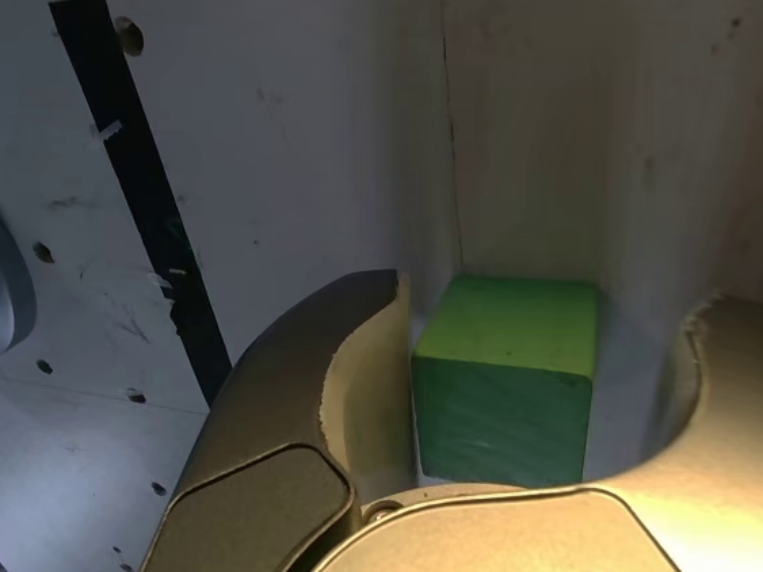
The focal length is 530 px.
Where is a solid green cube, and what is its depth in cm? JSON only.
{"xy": [503, 365], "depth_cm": 11.2}
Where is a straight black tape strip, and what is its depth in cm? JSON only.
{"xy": [84, 23], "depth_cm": 14.4}
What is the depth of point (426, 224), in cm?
14.4
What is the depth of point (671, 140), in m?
0.114
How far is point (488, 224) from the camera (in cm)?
13.8
